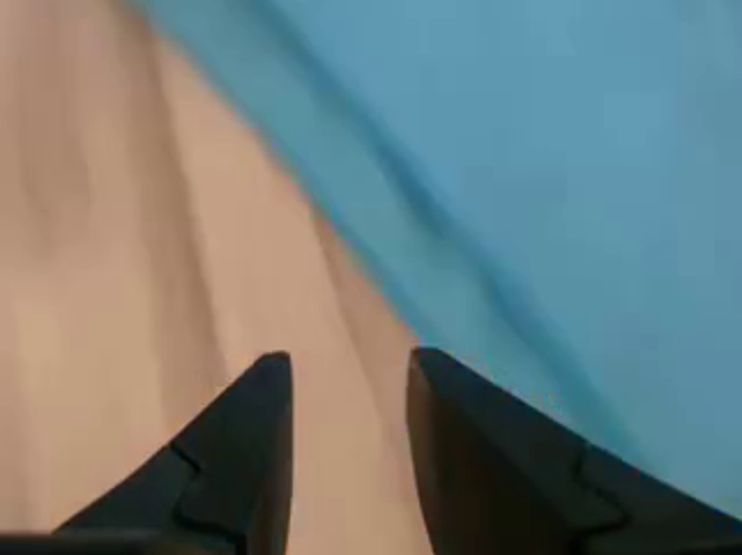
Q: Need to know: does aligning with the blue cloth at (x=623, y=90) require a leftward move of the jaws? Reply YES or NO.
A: NO
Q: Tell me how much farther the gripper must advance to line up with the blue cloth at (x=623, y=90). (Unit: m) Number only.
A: 0.121
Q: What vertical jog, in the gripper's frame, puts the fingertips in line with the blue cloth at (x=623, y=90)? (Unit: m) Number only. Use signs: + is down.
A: -0.024
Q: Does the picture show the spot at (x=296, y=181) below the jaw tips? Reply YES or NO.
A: NO
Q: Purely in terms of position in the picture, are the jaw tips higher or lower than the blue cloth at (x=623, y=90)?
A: lower
